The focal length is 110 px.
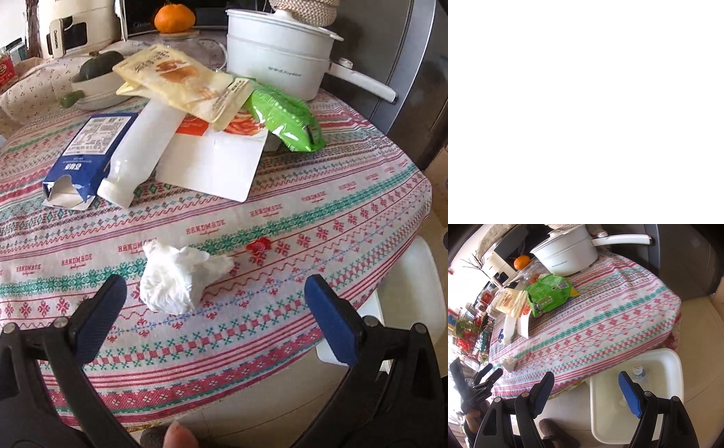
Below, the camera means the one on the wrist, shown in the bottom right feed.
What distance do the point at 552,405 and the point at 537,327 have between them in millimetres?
458

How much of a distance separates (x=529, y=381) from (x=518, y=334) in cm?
20.0

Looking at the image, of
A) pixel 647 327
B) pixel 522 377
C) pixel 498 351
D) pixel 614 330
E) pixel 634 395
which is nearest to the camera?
pixel 634 395

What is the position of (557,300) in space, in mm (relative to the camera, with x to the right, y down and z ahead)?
(-78, -115, 252)

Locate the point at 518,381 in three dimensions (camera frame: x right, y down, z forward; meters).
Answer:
(-0.206, 0.111, 0.259)

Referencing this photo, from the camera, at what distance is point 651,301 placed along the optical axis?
18.7 cm

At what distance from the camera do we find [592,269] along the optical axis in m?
0.310

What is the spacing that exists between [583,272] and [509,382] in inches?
18.31

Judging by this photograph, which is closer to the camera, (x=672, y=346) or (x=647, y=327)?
(x=647, y=327)

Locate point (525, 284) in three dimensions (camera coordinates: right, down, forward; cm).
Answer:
(-32.8, -32.2, 43.0)

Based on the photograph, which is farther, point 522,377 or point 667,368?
point 522,377

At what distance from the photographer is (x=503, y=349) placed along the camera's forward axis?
1.163 ft

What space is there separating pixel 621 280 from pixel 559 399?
0.608m

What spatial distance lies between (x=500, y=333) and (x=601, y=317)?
0.451 metres

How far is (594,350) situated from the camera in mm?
206

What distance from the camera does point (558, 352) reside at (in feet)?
0.790

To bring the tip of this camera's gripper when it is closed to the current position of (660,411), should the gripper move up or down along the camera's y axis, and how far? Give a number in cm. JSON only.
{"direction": "down", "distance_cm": 1.7}

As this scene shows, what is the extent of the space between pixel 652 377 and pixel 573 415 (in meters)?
0.420

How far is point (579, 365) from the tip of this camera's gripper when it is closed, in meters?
0.080

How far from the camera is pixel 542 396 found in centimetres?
7.8

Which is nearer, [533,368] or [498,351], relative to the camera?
[533,368]

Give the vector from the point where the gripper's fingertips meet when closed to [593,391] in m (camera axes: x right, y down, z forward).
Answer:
(0.014, 0.071, 0.099)

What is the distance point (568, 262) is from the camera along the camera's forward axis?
0.888 feet

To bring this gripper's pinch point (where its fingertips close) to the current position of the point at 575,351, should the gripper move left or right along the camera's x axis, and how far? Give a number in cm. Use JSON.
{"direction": "left", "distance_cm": 2.4}

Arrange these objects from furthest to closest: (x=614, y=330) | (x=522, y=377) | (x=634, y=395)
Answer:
(x=522, y=377)
(x=614, y=330)
(x=634, y=395)

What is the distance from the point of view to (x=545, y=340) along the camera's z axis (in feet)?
0.892

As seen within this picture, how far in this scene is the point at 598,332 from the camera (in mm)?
218
